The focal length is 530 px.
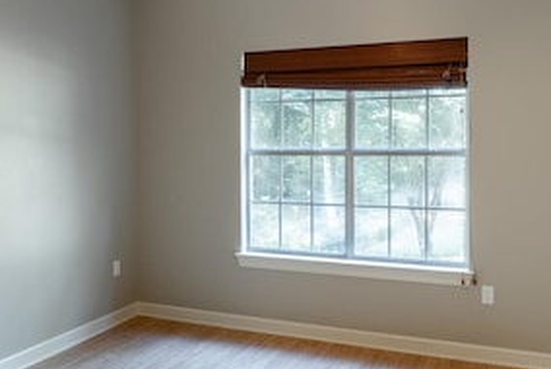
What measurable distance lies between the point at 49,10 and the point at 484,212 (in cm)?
306

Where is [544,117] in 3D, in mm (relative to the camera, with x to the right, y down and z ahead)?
(1583, -400, 3117)

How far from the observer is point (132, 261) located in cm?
428

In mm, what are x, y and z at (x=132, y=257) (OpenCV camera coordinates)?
(-1127, 565, 4279)

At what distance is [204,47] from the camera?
3.97 meters

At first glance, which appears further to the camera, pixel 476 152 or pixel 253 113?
pixel 253 113

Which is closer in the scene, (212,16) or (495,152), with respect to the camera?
(495,152)

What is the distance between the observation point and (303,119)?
12.6 feet

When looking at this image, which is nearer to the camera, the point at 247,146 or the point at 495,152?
the point at 495,152

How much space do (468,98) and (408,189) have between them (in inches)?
27.8

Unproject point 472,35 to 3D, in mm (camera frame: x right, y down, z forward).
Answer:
(1213, -919, 3234)

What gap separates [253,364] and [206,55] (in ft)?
7.20

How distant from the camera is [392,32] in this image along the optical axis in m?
3.41

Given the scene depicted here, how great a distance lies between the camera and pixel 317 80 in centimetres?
363

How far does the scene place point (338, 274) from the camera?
370cm

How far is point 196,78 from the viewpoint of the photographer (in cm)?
402

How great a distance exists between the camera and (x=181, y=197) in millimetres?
4151

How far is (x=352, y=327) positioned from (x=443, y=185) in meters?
1.13

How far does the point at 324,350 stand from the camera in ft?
11.7

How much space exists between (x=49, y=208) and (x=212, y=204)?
1134 millimetres

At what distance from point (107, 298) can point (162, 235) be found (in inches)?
23.5
